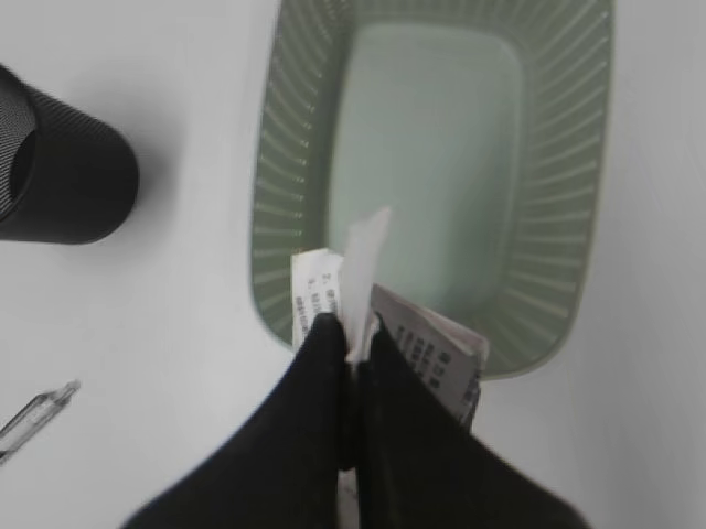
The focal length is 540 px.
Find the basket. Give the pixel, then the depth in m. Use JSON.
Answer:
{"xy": [290, 165], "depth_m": 0.274}

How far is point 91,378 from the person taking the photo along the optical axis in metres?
0.314

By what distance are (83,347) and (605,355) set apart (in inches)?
11.65

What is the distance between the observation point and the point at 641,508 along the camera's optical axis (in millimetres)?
300

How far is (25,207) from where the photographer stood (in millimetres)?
255

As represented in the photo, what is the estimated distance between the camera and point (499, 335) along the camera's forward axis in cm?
26.7

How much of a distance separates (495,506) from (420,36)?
0.286 meters

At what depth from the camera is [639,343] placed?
302 millimetres

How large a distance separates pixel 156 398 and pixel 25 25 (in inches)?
9.10

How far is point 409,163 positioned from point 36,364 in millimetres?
244

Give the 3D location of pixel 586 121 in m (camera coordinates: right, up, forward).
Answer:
(0.112, 0.060, 0.264)

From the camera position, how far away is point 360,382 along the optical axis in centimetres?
9.7

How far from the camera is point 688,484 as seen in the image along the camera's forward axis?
0.983 ft

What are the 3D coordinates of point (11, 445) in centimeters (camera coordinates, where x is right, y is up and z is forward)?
(-19.6, -11.5, 31.0)

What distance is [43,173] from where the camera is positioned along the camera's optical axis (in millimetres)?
251

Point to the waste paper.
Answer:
[381, 313]
